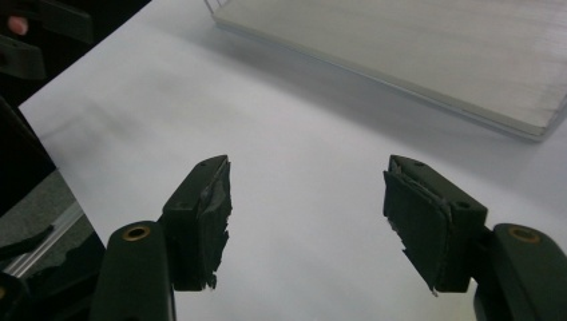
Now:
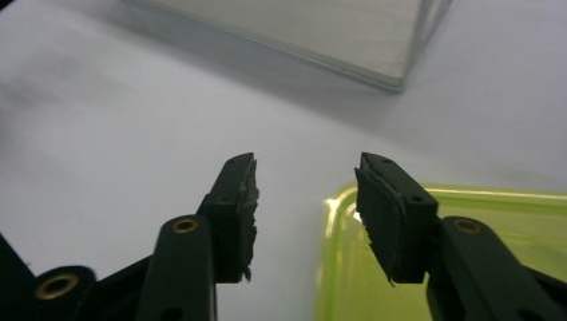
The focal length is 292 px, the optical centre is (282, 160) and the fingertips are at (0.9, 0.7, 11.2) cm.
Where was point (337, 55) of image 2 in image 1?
[459, 95]
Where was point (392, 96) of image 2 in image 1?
[530, 147]
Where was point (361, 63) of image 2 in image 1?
[490, 106]
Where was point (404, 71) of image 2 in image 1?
[549, 119]
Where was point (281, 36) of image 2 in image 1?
[390, 71]
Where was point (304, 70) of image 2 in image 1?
[416, 108]
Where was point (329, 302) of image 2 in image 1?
out of view
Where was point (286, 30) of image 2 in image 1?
[396, 64]
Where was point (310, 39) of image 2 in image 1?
[425, 76]
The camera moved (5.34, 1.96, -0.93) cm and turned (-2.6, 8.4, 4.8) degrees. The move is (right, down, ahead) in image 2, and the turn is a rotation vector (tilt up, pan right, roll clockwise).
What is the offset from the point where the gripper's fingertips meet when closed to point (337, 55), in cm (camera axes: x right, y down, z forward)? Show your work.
Match in image 1: (459, 95)
Lens distortion: small
With the camera's turn undone = (459, 95) rotated by (2.6, -8.4, -4.8) degrees = (401, 74)
Shift in x = 401 - 337 = 64 px
Pixels from centre = 401 - 282 = 119 px
Depth = (focal length · move right - pixels from centre · move ahead) / shift = (292 · 5.34 - 119 · (-0.93)) / 64 = (1559.28 - (-110.67)) / 64 = 1669.95 / 64 = 26.1 cm
Right of the camera = (x - centre x) · depth / focal length = (337 - 282) · 26.1 / 292 = 4.9 cm
Down from the camera = (y - centre y) · depth / focal length = (55 - 160) · 26.1 / 292 = -9.4 cm
From the fingertips = (right, down, depth) - fingertips = (4.9, -9.4, 26.1) - (0.9, 0.7, 11.2) = (4.0, -10.1, 14.9) cm
Is that point where the fingertips would close? no
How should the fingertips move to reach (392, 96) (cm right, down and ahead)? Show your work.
Match in image 1: (530, 147)
Lens distortion: small
With the camera's turn undone = (530, 147) rotated by (2.6, -8.4, -4.8) degrees = (463, 119)
Shift in x = 463 - 392 = 71 px
Pixels from centre = 463 - 282 = 181 px
Depth = (focal length · move right - pixels from centre · move ahead) / shift = (292 · 5.34 - 181 · (-0.93)) / 71 = (1559.28 - (-168.33)) / 71 = 1727.61 / 71 = 24.3 cm
Right of the camera = (x - centre x) · depth / focal length = (392 - 282) · 24.3 / 292 = 9.2 cm
Down from the camera = (y - centre y) · depth / focal length = (96 - 160) · 24.3 / 292 = -5.3 cm
From the fingertips = (right, down, depth) - fingertips = (9.2, -5.3, 24.3) - (0.9, 0.7, 11.2) = (8.3, -6.0, 13.1) cm
Is that point where the fingertips would close? no
